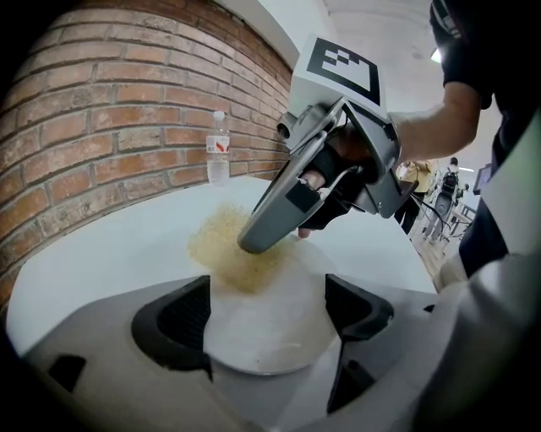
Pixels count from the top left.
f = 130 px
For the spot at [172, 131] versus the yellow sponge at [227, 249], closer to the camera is the yellow sponge at [227, 249].
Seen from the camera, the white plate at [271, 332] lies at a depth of 3.1 inches.
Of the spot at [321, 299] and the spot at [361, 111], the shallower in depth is the spot at [361, 111].
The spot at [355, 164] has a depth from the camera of 3.9 inches.
